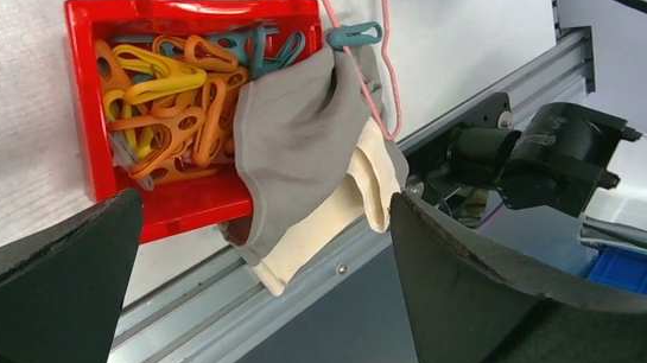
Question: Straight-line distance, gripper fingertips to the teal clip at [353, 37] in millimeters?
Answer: 222 mm.

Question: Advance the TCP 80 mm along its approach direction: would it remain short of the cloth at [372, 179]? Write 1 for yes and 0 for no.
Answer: 1

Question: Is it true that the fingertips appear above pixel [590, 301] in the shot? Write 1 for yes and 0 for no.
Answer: 1.

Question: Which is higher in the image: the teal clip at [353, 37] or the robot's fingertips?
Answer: The teal clip at [353, 37].

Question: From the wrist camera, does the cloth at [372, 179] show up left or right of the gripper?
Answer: Right.

